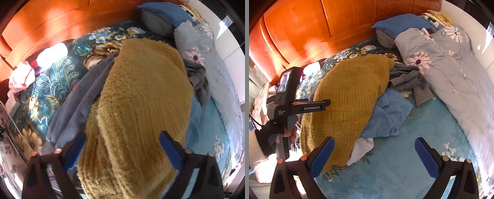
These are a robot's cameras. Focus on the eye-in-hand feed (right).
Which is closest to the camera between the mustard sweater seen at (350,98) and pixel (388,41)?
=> the mustard sweater seen at (350,98)
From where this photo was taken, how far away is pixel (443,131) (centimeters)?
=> 30.5 centimeters
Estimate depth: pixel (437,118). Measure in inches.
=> 13.1 inches
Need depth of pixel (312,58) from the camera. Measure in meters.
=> 0.434 meters
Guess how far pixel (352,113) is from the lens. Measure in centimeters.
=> 28.3 centimeters
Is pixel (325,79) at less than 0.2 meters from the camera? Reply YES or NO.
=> NO
